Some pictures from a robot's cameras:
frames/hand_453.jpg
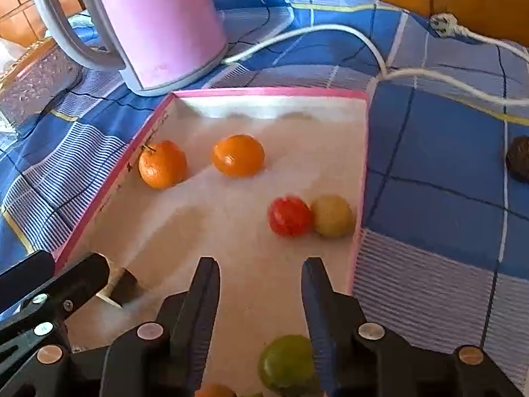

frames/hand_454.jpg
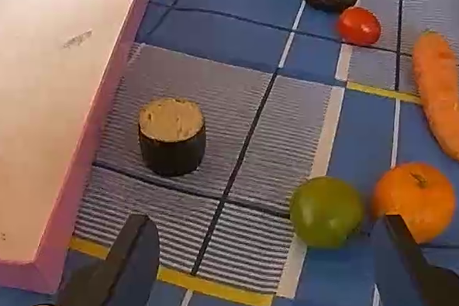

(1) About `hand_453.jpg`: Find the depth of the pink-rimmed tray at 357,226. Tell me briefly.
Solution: Roughly 18.0 centimeters.
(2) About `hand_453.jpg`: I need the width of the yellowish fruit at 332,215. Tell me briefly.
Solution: Just about 2.6 centimeters.
